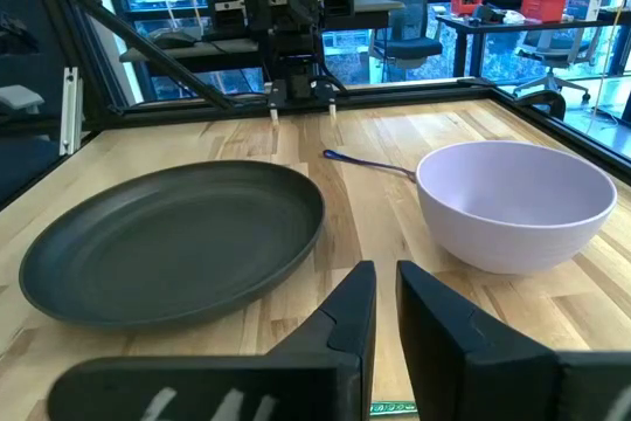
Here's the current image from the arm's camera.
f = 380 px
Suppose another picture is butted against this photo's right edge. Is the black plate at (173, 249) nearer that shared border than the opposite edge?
no
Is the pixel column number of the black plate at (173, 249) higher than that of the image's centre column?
no
